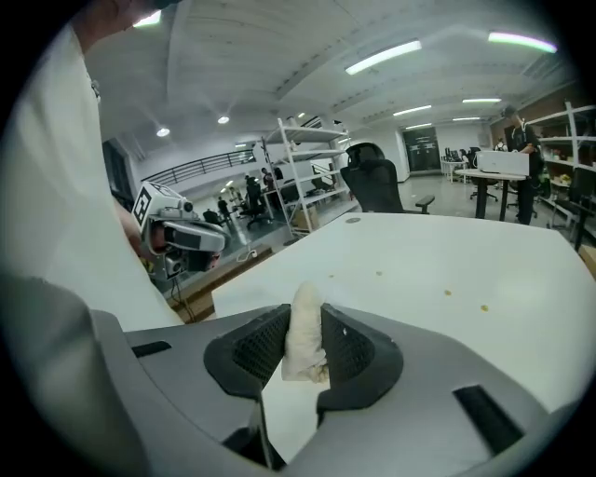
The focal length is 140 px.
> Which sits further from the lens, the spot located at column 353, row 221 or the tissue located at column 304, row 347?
spot located at column 353, row 221
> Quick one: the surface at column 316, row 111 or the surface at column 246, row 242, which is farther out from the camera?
surface at column 316, row 111
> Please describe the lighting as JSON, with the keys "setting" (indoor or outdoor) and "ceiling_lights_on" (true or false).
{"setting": "indoor", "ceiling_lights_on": true}
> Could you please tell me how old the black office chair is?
Can't tell from the photo.
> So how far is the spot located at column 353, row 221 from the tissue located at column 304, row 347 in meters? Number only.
0.47
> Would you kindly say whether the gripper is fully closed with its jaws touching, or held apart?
Held apart, around a pale object.
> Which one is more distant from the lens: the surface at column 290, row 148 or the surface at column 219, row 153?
surface at column 219, row 153
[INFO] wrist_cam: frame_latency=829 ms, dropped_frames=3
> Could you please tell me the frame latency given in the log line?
829 ms
